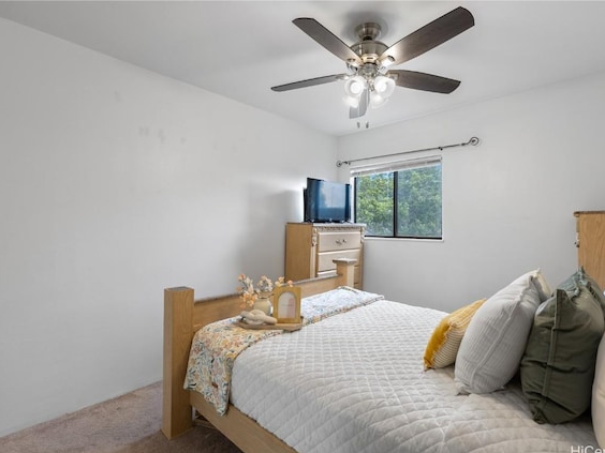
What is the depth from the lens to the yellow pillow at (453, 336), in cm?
131.9
